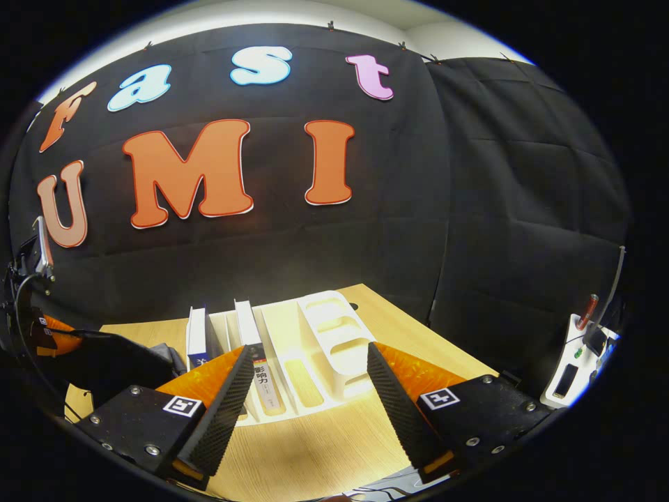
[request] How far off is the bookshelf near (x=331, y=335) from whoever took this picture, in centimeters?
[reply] 42.8cm
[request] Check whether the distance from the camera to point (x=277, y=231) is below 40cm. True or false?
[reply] False
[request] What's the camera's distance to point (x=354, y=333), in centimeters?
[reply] 41.9cm
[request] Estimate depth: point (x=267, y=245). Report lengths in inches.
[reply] 27.3in
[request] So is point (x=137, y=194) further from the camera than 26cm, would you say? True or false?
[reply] True
